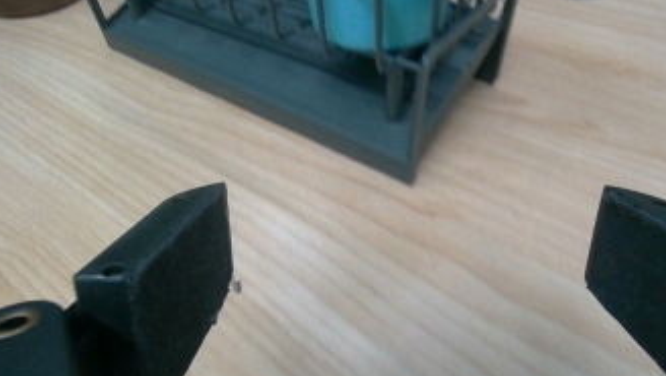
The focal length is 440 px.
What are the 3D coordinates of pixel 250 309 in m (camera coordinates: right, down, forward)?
(-0.028, 0.043, 0.157)

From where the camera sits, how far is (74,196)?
20.4cm

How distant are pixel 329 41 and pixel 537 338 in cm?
13.6

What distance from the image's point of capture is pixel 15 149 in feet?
0.757

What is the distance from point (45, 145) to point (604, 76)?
0.299 metres

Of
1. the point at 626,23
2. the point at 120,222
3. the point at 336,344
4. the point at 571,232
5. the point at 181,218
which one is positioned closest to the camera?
the point at 181,218

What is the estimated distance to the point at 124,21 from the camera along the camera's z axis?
28.5cm

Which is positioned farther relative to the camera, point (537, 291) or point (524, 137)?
point (524, 137)

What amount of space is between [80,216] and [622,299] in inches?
7.81

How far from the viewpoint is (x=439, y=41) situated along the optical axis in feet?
0.533

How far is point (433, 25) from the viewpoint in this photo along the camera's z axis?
164 mm

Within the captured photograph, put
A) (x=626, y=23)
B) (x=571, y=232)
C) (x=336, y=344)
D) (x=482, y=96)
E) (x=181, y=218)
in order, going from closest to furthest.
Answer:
(x=181, y=218) < (x=336, y=344) < (x=571, y=232) < (x=482, y=96) < (x=626, y=23)

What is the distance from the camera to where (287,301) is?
157mm

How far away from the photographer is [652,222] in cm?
7.0

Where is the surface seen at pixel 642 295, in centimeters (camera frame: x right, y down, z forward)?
(5.4, 1.9, 7.2)

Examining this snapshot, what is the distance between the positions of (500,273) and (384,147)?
70mm

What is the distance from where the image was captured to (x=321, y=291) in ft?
0.522

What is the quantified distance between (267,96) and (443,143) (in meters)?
0.089

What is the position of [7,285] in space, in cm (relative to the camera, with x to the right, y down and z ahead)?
(-12.1, 3.6, 17.3)

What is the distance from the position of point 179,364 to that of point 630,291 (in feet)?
0.259

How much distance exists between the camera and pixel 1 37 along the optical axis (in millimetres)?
322

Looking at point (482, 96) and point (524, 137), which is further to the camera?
point (482, 96)

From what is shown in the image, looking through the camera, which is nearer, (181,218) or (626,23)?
(181,218)
